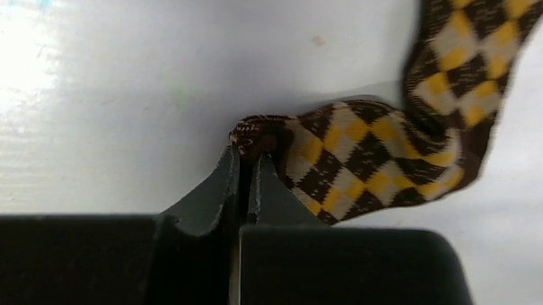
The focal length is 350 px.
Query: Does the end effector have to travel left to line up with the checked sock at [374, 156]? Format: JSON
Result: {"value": false}
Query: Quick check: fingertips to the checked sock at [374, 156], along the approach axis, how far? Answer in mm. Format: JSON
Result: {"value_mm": 17}
